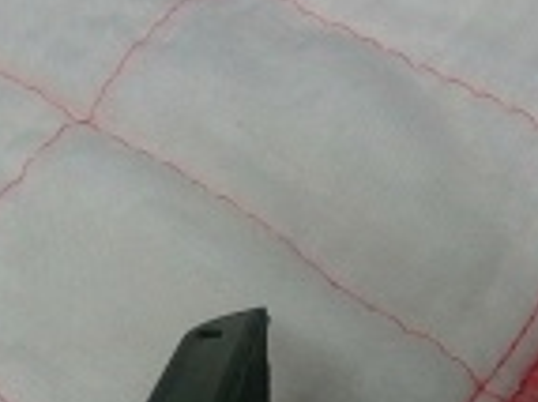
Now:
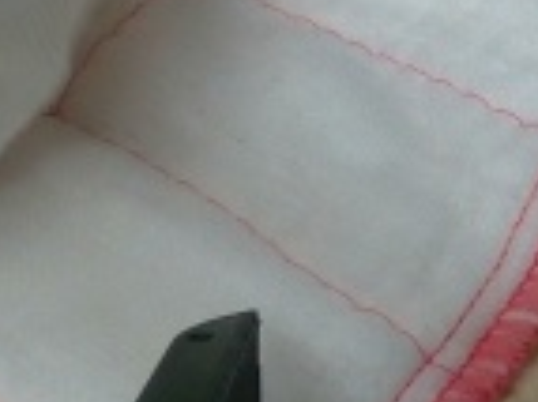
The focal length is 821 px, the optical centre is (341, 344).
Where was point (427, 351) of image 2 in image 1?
[479, 378]
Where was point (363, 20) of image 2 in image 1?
[401, 28]
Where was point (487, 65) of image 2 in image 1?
[530, 80]
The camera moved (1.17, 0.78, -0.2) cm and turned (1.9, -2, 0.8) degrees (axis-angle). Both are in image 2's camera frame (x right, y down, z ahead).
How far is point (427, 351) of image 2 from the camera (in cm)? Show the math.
In image 1: (479, 378)
Lens distortion: small
Without the rotation = (479, 378) rotated by (-1.9, 2, -0.8) degrees = (510, 403)
Shift in x = 510 - 427 = 83 px
Pixels from centre = 510 - 341 = 169 px
Depth = (focal length * move right - pixels from centre * move ahead) / shift = (821 * 1.17 - 169 * (-0.2)) / 83 = (960.57 - (-33.8)) / 83 = 994.37 / 83 = 12.0 cm
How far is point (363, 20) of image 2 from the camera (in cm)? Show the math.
In image 1: (401, 28)
Lens distortion: small
Without the rotation = (401, 28) rotated by (-1.9, 2, -0.8) degrees = (425, 57)
Shift in x = 425 - 363 = 62 px
Pixels from centre = 425 - 341 = 84 px
Depth = (focal length * move right - pixels from centre * move ahead) / shift = (821 * 1.17 - 84 * (-0.2)) / 62 = (960.57 - (-16.8)) / 62 = 977.37 / 62 = 15.8 cm
